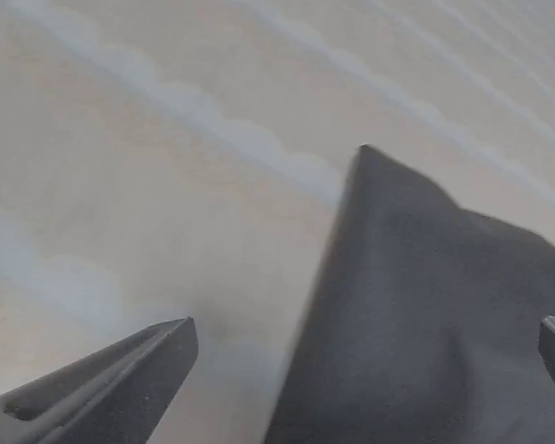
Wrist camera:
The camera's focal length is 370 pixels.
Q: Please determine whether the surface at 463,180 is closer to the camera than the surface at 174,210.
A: No.
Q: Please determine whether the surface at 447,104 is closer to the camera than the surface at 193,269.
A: No.
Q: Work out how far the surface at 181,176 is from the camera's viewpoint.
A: The photo places the surface at 181,176 at a depth of 133mm.
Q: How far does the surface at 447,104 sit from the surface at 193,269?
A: A straight line from the surface at 193,269 to the surface at 447,104 would be 184mm long.
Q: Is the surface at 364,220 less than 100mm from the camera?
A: No.
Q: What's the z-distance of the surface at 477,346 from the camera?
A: The surface at 477,346 has a depth from the camera of 138mm.
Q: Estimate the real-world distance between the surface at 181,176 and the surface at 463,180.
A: In the real scene, the surface at 181,176 and the surface at 463,180 are separated by 152mm, point to point.
